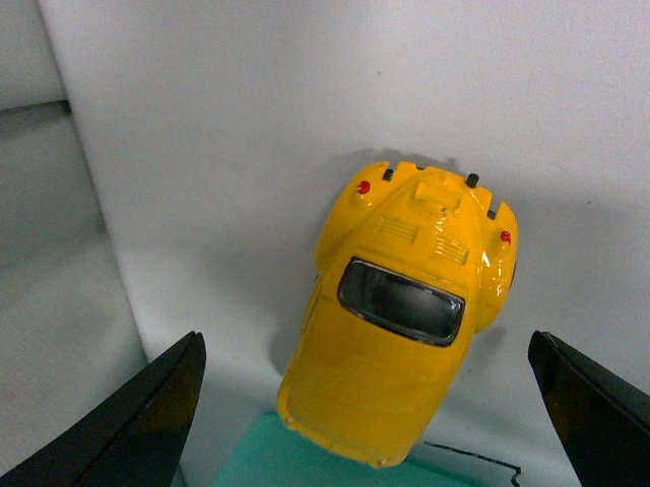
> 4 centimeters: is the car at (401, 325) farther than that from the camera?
yes
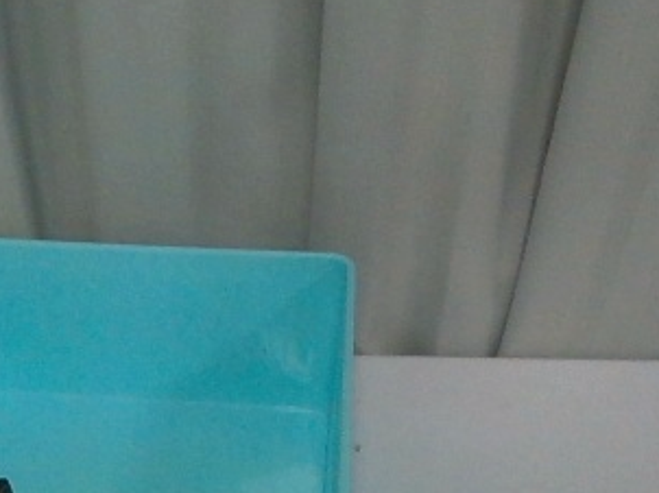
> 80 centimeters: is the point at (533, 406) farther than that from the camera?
no
